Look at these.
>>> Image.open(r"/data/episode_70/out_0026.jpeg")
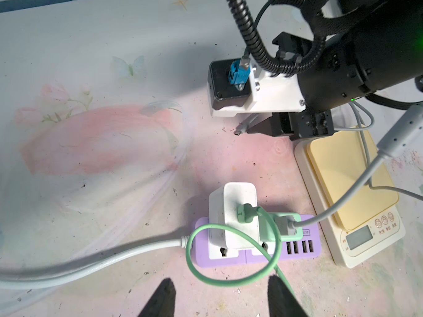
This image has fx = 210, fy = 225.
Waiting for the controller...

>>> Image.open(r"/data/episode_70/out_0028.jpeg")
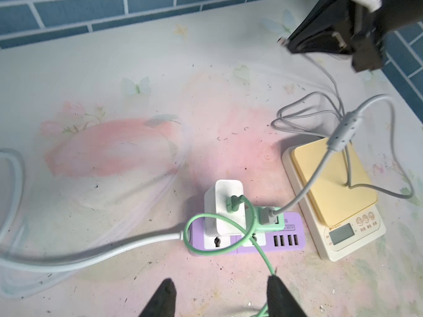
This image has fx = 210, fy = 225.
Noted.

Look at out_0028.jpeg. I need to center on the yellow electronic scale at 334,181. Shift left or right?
Right.
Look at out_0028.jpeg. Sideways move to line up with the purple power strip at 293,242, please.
Right by 0.099 metres.
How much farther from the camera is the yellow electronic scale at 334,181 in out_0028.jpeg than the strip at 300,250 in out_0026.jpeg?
0.082 metres.
